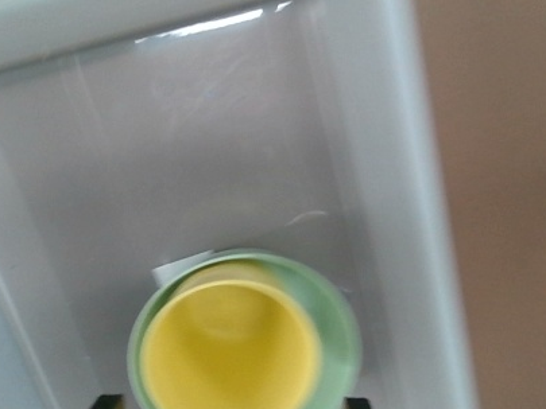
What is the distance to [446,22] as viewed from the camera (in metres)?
0.290

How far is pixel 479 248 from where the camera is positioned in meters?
0.327

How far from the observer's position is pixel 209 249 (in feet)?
1.016

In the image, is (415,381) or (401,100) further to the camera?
(415,381)

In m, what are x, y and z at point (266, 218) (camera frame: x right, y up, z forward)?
(-0.004, -0.009, 0.308)

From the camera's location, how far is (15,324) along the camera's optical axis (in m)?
0.309

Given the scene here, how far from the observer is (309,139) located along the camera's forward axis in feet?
0.978

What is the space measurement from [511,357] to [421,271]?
0.488 feet

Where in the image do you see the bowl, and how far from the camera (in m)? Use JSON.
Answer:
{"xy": [340, 330], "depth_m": 0.280}

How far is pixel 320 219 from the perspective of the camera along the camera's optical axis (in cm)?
31.1

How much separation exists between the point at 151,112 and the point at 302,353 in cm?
15.1

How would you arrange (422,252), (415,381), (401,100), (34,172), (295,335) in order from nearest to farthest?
1. (401,100)
2. (422,252)
3. (295,335)
4. (34,172)
5. (415,381)

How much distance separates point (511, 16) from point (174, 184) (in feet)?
0.690

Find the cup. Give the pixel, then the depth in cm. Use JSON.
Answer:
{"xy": [229, 361], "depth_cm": 28.7}

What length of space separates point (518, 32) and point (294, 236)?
171 millimetres

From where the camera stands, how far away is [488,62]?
11.75 inches

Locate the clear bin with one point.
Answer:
(425, 242)

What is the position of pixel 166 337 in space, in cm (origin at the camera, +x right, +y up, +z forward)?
(-5.5, -6.9, 26.7)

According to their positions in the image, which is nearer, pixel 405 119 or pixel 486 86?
pixel 405 119

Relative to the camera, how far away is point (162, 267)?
1.012ft
